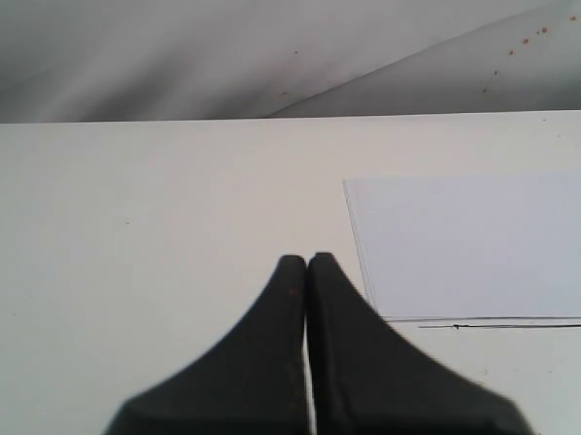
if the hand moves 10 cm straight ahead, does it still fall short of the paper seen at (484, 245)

yep

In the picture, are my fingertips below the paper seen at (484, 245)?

yep

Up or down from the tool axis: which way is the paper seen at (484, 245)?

down

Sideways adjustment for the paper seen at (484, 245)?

right 16.8 cm

